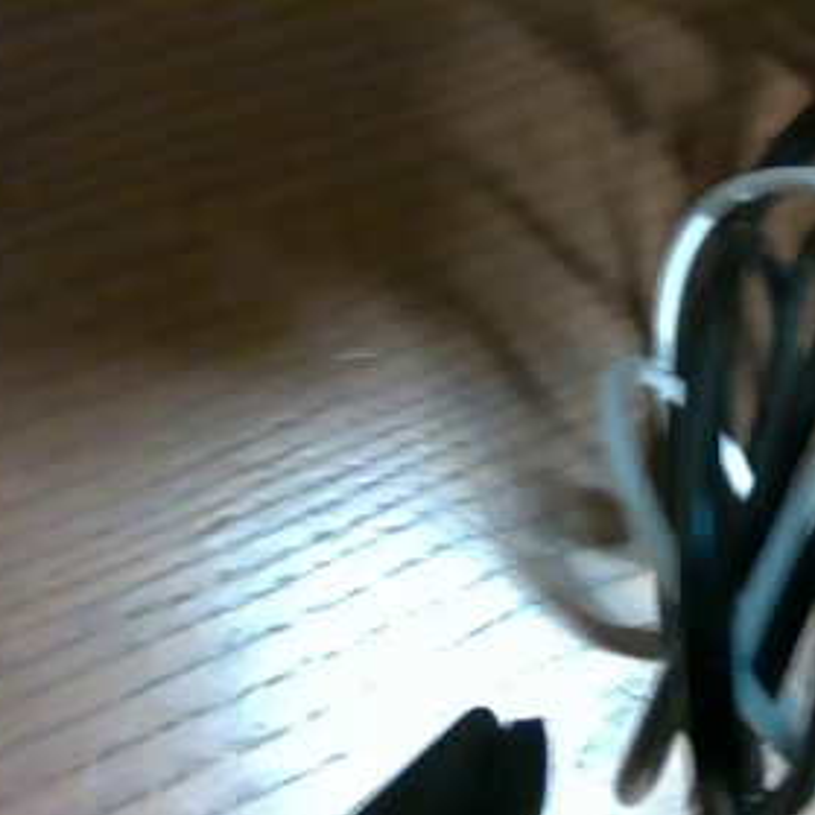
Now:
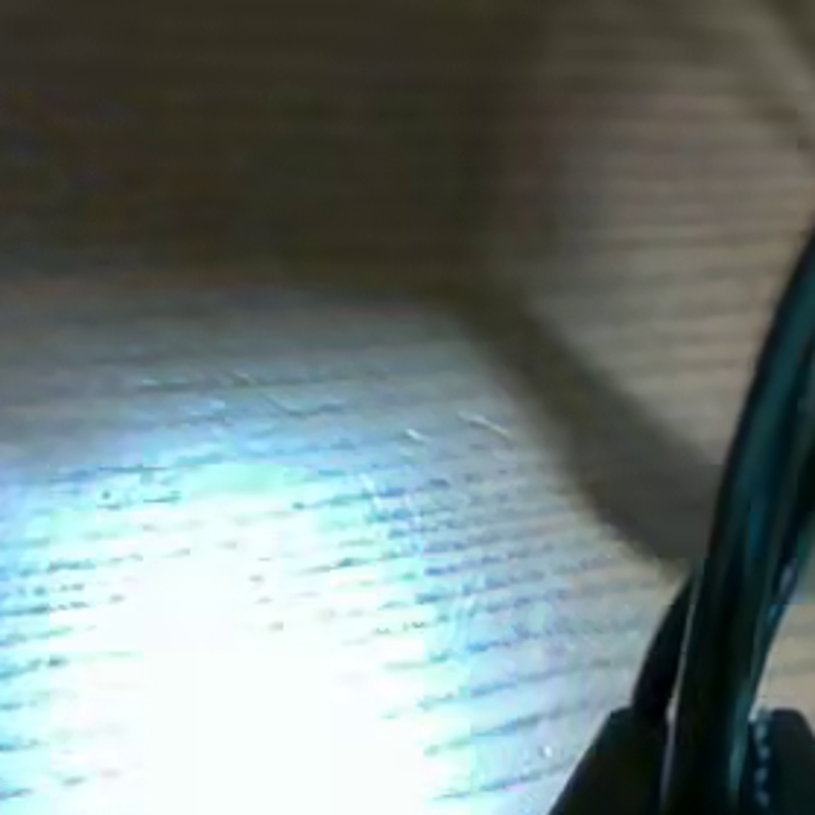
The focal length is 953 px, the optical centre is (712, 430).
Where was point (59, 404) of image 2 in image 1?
out of view
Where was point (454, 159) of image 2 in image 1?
[162, 103]
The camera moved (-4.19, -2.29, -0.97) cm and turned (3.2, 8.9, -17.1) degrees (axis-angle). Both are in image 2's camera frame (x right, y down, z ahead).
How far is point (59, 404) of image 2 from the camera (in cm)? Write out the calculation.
Match in image 1: out of view, so can't triangulate
Depth: about 11.2 cm
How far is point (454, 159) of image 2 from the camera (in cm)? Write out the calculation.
Match in image 1: (162, 103)
Lens distortion: small
Without the rotation = (162, 103) rotated by (-3.2, -8.9, 17.1) degrees = (91, -49)
Shift in x = 91 - 454 = -363 px
Pixels from centre = 91 - 712 = -621 px
Depth = (focal length * move right - pixels from centre * move ahead) / shift = (953 * (-4.19) - (-621) * (-0.97)) / (-363) = (-3993.07 - 602.37) / (-363) = -4595.44 / (-363) = 12.7 cm
